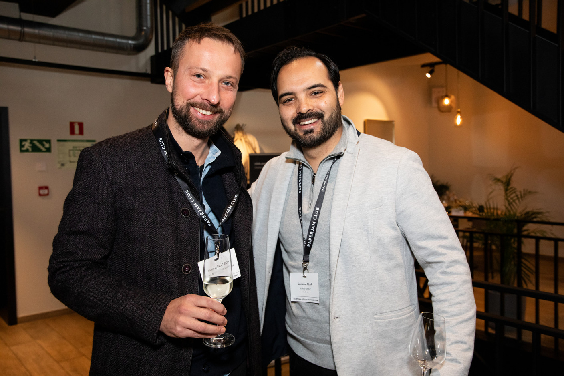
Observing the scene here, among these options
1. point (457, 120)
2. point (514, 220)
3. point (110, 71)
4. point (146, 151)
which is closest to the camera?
point (146, 151)

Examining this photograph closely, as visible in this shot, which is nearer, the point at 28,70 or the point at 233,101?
the point at 233,101

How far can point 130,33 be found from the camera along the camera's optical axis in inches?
227

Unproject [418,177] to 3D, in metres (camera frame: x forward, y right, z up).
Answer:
(1.46, 0.52, 0.04)

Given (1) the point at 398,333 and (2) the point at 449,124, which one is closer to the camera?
(1) the point at 398,333

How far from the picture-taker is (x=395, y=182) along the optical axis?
1470 millimetres

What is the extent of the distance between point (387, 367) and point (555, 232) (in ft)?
25.2

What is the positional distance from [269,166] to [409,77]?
9.05 meters

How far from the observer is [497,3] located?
7133 mm

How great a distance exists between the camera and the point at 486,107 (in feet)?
29.1

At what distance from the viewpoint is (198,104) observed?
4.79 feet

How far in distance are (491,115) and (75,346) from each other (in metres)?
9.11

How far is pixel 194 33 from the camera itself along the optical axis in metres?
1.49

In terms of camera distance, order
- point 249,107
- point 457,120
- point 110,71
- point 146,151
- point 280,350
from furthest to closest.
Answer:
point 457,120, point 249,107, point 110,71, point 280,350, point 146,151

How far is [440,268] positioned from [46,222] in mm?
5218

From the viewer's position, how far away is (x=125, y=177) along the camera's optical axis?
128cm

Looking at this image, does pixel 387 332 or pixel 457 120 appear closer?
pixel 387 332

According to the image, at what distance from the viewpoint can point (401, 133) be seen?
32.2ft

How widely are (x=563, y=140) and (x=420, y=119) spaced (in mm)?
3454

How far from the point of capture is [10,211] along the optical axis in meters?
4.80

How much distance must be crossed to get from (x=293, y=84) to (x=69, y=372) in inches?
137

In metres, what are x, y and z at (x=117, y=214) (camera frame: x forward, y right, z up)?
(1.26, -0.55, -0.09)

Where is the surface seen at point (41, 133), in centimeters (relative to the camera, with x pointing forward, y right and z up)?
(498, -316, 72)
